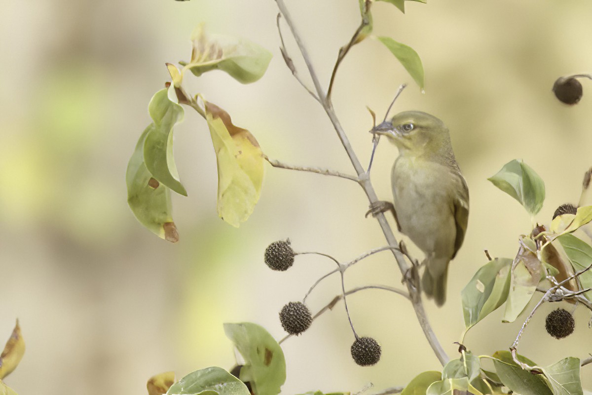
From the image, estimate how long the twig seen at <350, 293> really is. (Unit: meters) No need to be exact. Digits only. 0.08
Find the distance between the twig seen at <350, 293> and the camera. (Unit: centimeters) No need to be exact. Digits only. 47
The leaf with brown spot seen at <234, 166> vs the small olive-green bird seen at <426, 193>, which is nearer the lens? leaf with brown spot
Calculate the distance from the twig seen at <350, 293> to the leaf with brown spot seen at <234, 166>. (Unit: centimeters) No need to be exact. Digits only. 11
